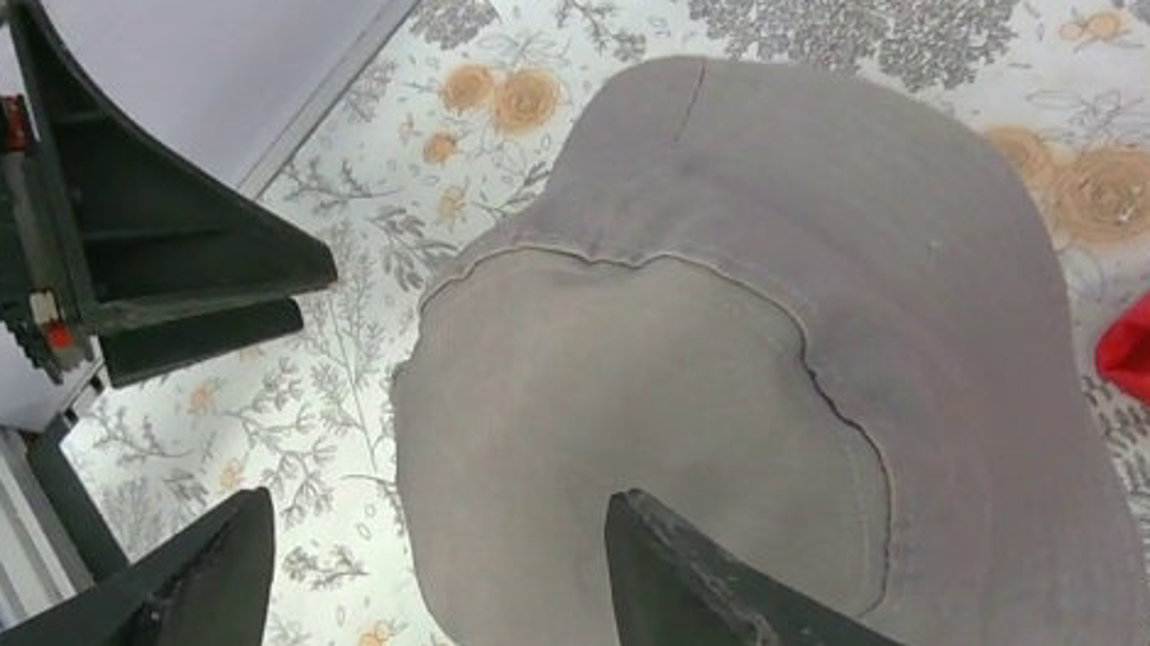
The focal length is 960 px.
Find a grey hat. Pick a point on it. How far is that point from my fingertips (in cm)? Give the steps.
Where the fingertips would meet: pixel (439, 508), depth ~ 14.9 cm
Grey hat: pixel (769, 309), depth ~ 20.8 cm
Forward = object depth - fingertip depth = 20.8 - 14.9 = 5.9 cm
Right of the fingertips ~ 7.1 cm
Down from the fingertips ~ -3.6 cm
Distance = sqrt(forward**2 + right**2 + down**2) = sqrt(5.9**2 + 7.1**2 + (-3.6)**2) = 9.9 cm
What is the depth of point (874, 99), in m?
0.267
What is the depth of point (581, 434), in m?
0.214
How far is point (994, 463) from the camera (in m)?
0.230
